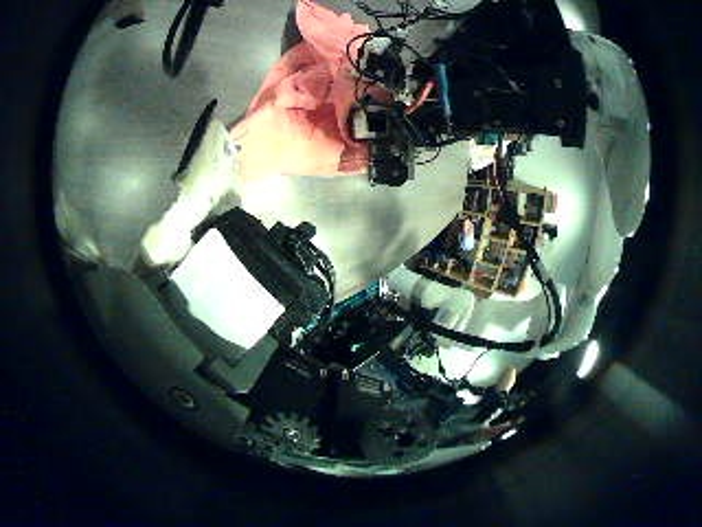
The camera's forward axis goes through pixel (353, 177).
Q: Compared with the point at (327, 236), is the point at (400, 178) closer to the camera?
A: yep
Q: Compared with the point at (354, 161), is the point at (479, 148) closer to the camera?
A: nope
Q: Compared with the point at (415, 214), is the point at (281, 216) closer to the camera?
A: yep
